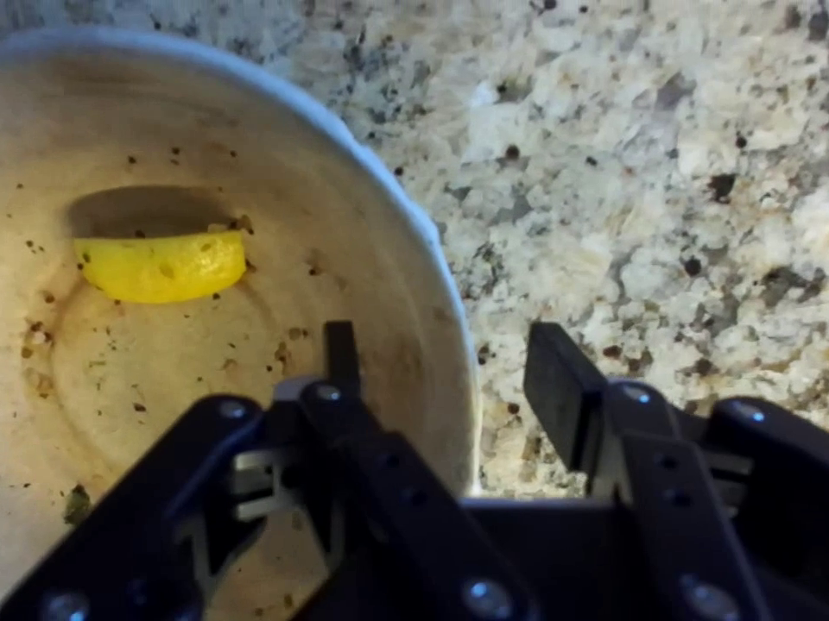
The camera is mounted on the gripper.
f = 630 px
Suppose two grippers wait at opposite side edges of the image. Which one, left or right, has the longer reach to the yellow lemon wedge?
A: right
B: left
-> A: right
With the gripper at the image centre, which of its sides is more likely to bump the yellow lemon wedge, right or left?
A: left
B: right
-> A: left
